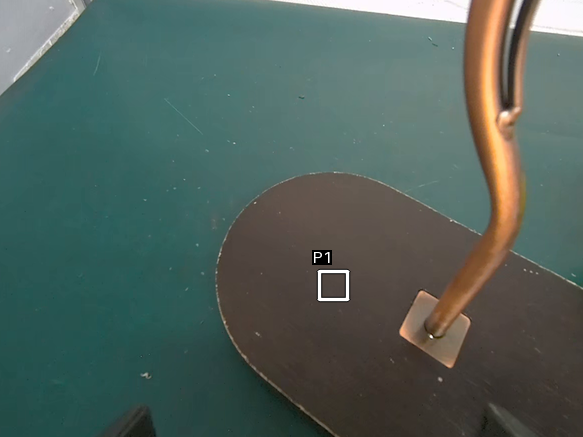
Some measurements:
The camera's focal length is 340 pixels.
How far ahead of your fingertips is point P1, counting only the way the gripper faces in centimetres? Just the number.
7.5
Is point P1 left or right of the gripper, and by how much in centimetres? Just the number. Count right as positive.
0.9
